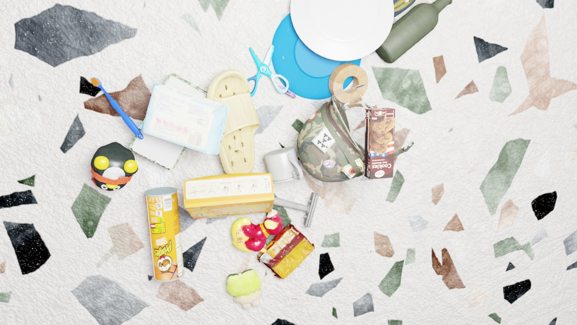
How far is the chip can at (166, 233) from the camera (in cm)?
99.7
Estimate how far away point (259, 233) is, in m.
1.008
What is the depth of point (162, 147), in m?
0.936
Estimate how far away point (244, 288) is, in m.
1.054
